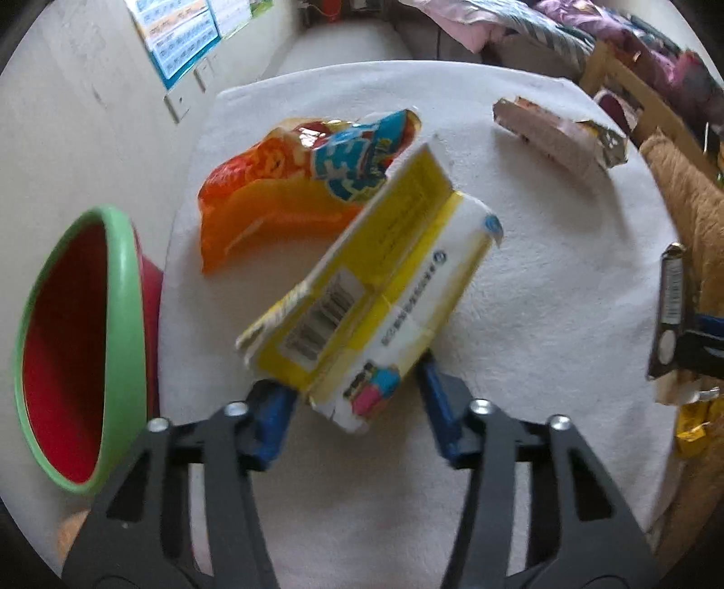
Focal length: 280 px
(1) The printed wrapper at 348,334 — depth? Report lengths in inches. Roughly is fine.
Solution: 4
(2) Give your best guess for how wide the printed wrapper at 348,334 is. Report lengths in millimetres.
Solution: 52
